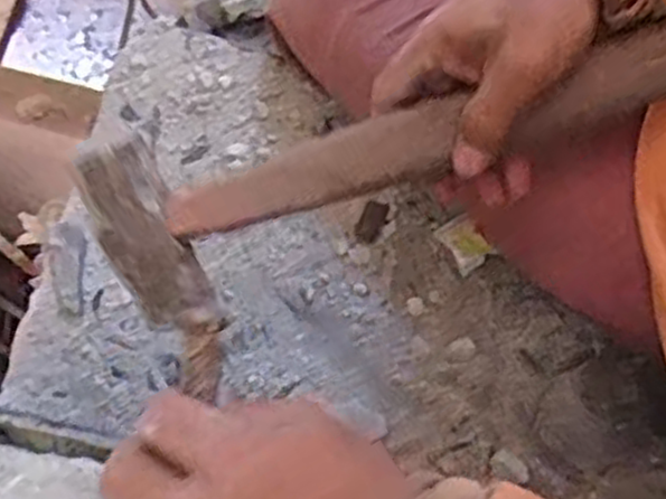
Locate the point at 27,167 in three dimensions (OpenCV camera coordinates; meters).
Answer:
(-0.637, -0.171, 1.797)

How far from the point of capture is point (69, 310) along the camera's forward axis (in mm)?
577

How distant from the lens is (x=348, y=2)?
51.5 cm

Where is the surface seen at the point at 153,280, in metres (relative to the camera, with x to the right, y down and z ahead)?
(-0.088, 0.015, 0.416)

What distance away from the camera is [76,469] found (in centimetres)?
39.7

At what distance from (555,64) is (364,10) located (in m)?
0.171

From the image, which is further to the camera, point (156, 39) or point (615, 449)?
point (156, 39)

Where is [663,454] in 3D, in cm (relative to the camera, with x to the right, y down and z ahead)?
(22.0, 13.7, 53.3)

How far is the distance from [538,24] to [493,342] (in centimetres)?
25.2

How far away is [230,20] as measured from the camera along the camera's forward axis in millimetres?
748

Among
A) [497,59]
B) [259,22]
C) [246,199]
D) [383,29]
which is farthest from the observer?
[259,22]

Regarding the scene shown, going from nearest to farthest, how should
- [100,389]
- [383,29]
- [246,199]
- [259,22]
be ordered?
[246,199]
[383,29]
[100,389]
[259,22]

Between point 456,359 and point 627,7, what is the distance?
0.265m

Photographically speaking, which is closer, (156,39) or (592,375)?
(592,375)

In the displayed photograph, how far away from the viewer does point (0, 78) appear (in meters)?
1.510

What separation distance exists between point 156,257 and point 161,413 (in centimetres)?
11.1

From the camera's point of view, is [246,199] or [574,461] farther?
[574,461]

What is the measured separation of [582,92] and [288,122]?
25.3 cm

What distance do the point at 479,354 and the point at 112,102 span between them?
0.318 metres

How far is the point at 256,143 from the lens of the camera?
0.597 metres

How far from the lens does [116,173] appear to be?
1.314 feet

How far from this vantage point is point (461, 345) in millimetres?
557

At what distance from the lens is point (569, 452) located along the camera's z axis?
539 millimetres
